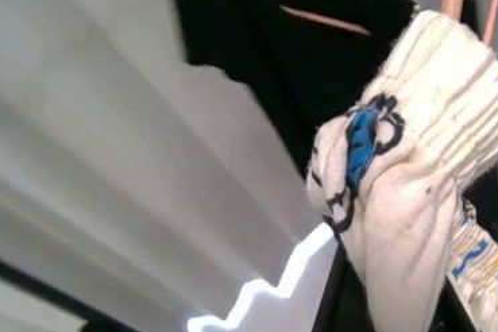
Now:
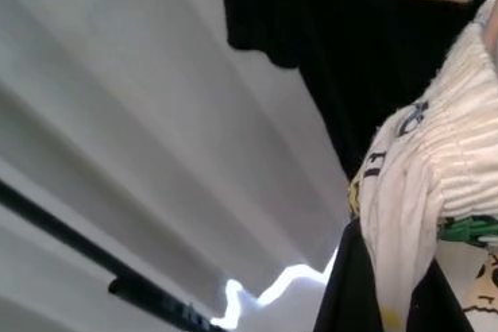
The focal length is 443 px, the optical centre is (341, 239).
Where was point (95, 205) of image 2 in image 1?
[48, 264]
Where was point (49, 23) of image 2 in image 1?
out of view
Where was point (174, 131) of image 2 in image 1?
[122, 178]
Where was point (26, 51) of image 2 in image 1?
out of view
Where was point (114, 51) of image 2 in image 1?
[51, 107]
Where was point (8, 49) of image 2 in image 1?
out of view
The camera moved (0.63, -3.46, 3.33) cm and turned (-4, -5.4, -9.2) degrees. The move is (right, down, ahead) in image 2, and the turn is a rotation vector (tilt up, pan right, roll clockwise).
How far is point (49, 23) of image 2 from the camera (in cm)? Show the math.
Match in image 1: out of view, so can't triangulate
Estimated depth: about 74.5 cm
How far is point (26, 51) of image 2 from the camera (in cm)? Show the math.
Match in image 1: out of view, so can't triangulate
Estimated depth: about 76.1 cm
